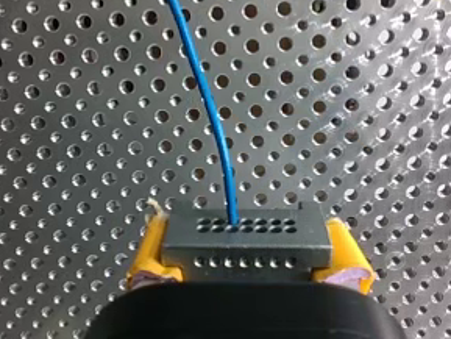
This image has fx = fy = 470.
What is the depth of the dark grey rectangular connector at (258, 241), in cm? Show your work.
Physical size: about 4.3 cm
Opposite edges: (164, 241), (328, 241)
Apparent size = 328 - 164 = 164 px
Depth = focal length * physical size / apparent size = 470 * 4.3 / 164 = 12.3 cm
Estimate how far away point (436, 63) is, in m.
0.285
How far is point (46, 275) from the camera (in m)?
0.337
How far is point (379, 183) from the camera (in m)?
0.309
